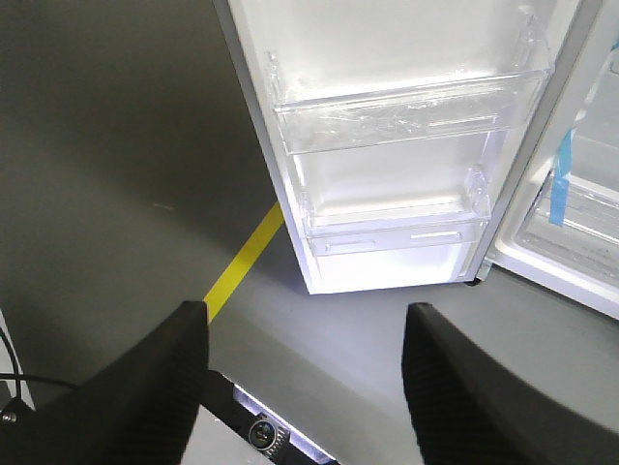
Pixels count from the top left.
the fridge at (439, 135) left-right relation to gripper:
right
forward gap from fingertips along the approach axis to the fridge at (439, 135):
419 mm
